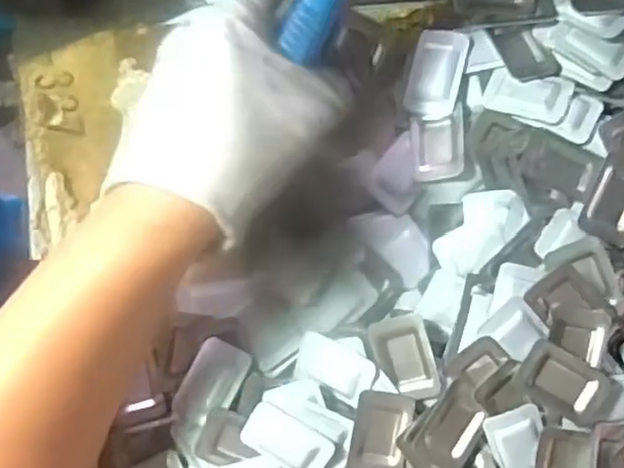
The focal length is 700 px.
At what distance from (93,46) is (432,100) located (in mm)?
172

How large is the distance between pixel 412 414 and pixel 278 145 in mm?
134

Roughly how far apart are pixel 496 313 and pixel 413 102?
11.8cm

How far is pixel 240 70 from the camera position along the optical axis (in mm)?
274

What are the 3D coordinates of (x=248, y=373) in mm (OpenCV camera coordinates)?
(-29, 68, 329)

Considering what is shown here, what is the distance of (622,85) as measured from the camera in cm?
34.8

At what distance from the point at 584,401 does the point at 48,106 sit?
0.961 ft

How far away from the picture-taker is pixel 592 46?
0.343m

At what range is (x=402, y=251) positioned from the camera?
349mm

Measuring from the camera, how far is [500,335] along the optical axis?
30.9 centimetres

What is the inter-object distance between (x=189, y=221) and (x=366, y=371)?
11.2 cm

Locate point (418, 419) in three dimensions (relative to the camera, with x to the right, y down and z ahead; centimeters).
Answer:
(4.9, 8.6, 30.9)

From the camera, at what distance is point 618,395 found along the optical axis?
0.309 meters

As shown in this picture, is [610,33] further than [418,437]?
Yes

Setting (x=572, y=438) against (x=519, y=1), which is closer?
(x=572, y=438)

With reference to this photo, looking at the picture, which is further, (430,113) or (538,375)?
(430,113)

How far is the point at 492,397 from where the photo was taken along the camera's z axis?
1.017 feet

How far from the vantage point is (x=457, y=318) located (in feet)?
1.044

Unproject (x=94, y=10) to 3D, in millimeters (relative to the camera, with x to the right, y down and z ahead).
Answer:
(-124, -125, 430)

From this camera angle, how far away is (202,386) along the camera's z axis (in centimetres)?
33.0
